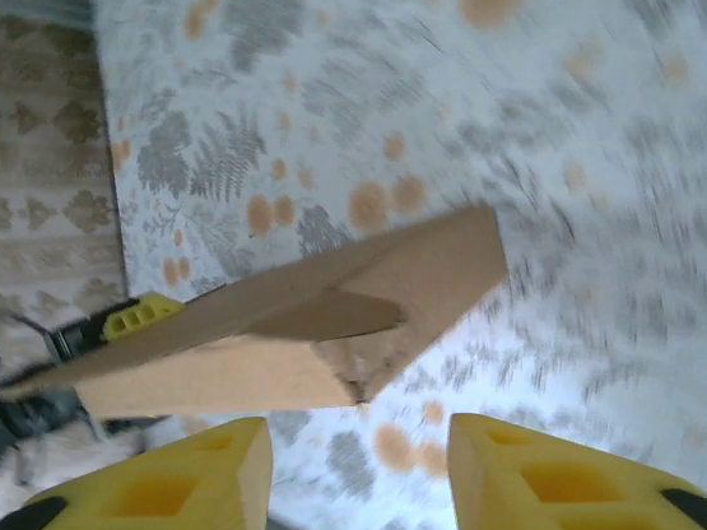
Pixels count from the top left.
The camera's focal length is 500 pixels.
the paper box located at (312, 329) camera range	18.0 centimeters
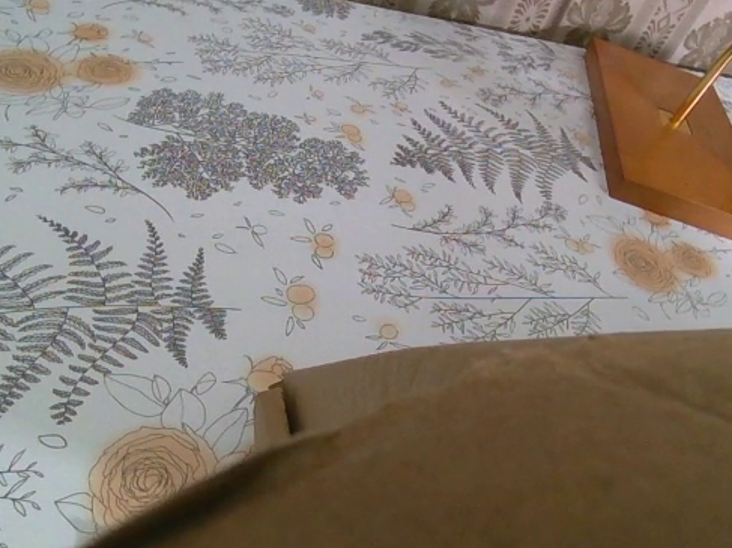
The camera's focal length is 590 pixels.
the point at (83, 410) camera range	20.8 centimeters
